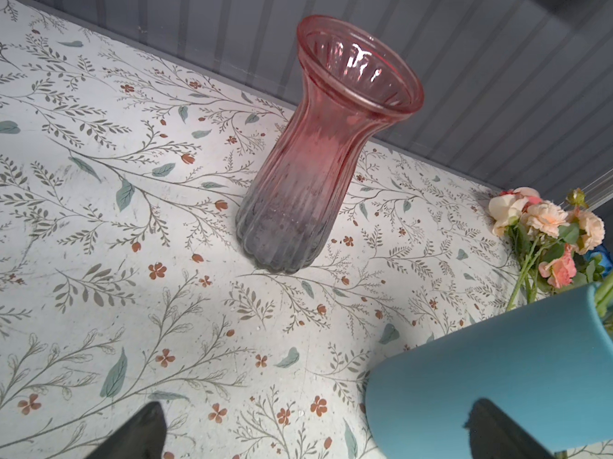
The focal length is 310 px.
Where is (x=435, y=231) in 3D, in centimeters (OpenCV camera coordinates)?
(21.3, 0.5, 50.4)

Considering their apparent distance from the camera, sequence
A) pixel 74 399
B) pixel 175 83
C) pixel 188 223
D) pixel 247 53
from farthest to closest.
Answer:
pixel 247 53, pixel 175 83, pixel 188 223, pixel 74 399

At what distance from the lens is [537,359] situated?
0.17 meters

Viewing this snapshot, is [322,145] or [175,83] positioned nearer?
[322,145]

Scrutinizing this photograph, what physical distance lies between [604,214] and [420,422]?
782mm

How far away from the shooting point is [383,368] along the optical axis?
0.967 ft

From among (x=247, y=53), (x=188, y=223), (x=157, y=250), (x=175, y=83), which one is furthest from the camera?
(x=247, y=53)

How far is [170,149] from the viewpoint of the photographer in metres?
0.39

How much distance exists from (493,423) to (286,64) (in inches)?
21.75

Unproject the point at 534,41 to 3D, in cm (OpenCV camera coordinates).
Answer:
(36.6, -28.0, 49.2)

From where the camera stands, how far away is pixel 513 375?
178 mm

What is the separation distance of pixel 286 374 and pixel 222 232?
158 millimetres

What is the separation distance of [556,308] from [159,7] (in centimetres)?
58.8

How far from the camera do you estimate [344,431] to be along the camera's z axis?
282 millimetres

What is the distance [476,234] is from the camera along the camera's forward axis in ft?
1.80

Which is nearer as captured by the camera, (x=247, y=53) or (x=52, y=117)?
(x=52, y=117)

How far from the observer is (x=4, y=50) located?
0.38 meters

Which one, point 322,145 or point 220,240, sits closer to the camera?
point 322,145

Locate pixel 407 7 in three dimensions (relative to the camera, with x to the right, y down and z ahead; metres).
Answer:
(0.150, -0.309, 0.466)

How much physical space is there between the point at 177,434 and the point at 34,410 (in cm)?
9.6

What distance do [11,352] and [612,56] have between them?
0.85 m

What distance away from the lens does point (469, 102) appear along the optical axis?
0.57m

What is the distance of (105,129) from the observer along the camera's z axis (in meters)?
0.37
